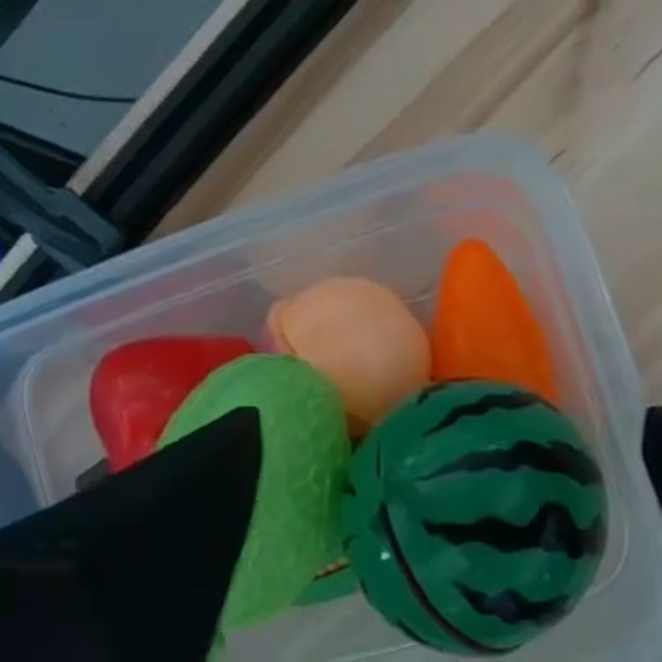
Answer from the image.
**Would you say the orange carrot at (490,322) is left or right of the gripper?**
Right

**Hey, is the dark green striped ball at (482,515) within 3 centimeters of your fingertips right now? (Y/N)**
Y

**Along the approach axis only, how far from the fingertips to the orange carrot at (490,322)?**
2.9 inches

